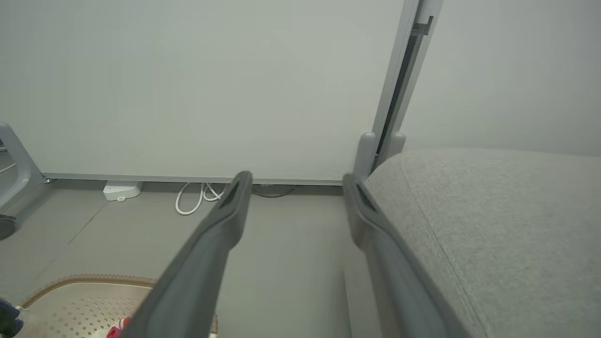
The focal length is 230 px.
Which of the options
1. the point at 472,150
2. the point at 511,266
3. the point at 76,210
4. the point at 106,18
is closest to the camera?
the point at 511,266

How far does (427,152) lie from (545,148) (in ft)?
1.96

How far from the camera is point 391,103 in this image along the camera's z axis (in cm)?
55.5

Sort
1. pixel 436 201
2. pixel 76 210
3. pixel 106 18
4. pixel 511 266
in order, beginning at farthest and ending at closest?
pixel 76 210 > pixel 106 18 > pixel 436 201 > pixel 511 266

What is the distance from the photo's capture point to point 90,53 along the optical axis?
1.494 ft

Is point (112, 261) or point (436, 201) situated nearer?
point (436, 201)

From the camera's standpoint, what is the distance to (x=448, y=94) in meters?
0.53

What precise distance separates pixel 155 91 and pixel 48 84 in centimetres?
24.7

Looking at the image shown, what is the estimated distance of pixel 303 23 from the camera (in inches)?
17.40

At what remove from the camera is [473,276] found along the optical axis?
172 millimetres

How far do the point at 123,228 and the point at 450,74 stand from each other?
0.89 m

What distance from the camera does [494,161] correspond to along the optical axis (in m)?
0.29

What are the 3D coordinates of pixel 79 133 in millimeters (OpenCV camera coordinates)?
(-561, -86, 562)

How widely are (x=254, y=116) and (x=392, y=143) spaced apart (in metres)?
0.37

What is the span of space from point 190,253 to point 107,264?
63.4 cm

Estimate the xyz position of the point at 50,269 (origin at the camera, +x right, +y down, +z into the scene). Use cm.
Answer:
(-56.3, 23.2, 48.3)

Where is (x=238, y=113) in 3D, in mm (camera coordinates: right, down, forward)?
(-145, -128, 548)

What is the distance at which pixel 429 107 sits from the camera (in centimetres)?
55.4

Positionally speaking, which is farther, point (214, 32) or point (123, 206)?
point (123, 206)

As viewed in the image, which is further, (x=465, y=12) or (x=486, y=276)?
(x=465, y=12)

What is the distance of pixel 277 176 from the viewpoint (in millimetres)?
665

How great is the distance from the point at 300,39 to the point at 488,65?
42.2cm

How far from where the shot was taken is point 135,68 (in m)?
0.48
